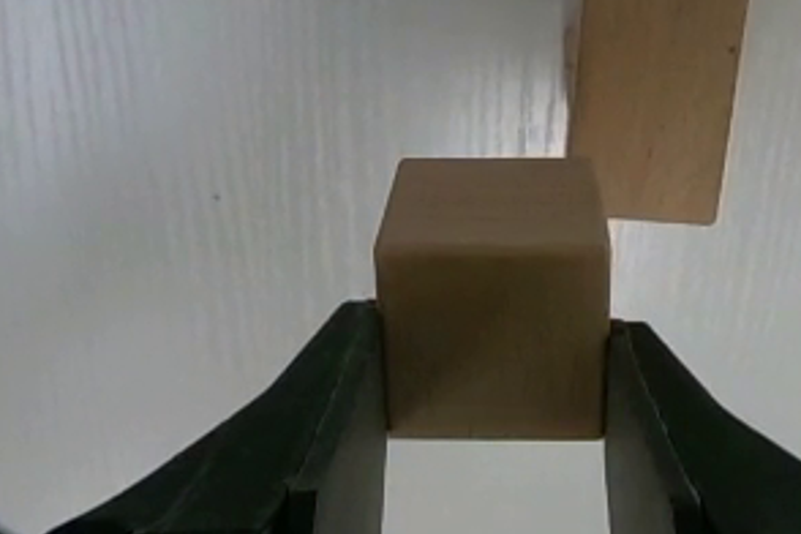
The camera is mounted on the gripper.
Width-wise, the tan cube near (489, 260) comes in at 29 mm.
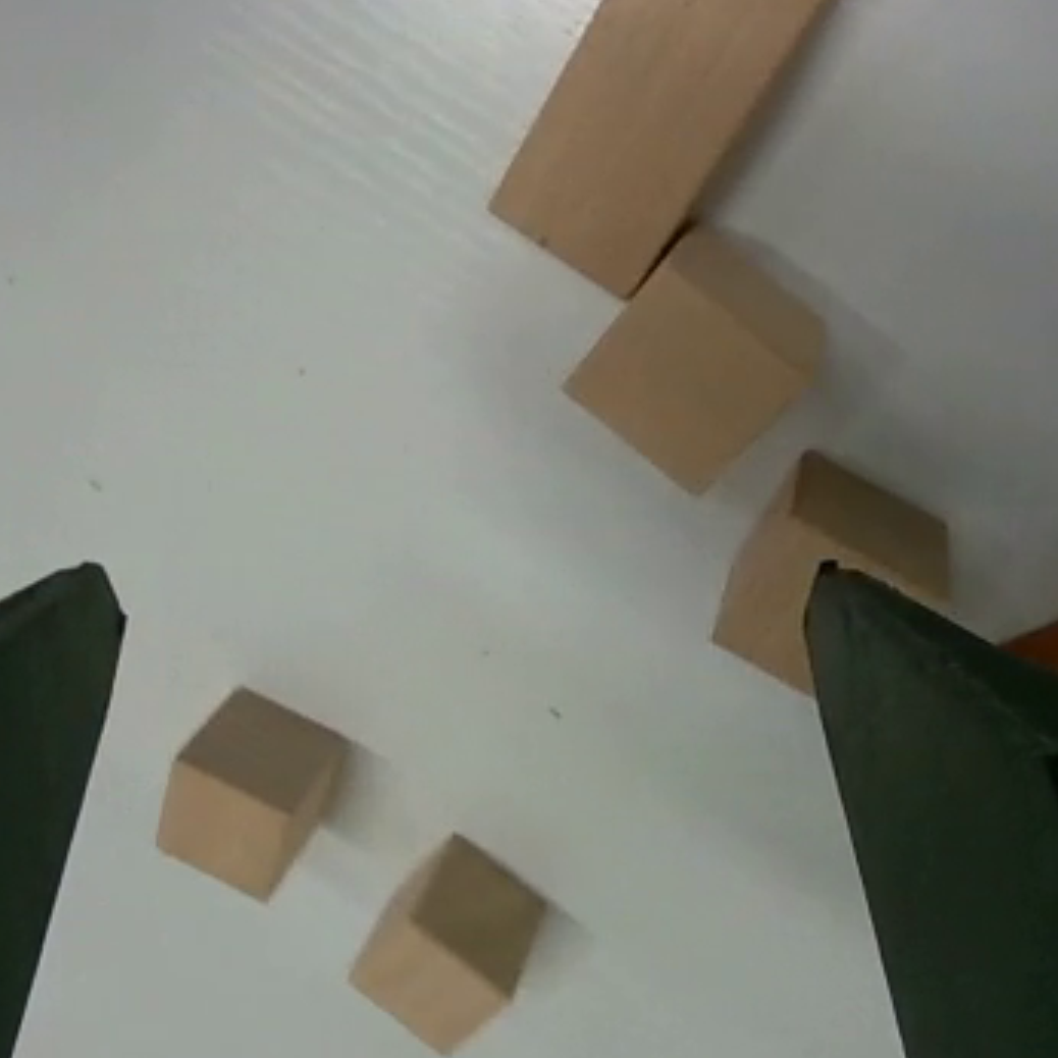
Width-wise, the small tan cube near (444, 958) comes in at 33 mm.
